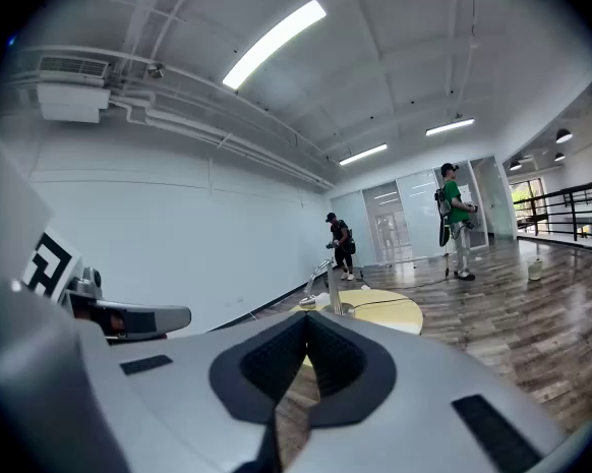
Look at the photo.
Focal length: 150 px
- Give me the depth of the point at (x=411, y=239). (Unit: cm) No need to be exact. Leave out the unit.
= 379
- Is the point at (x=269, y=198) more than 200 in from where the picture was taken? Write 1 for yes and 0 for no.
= 0
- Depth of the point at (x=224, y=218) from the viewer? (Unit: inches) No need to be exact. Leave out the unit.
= 98
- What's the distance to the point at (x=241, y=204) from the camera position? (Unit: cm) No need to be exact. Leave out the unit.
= 281
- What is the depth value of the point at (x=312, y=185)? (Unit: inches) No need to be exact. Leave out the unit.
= 198
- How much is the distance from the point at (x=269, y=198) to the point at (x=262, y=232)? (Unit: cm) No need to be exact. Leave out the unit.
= 83
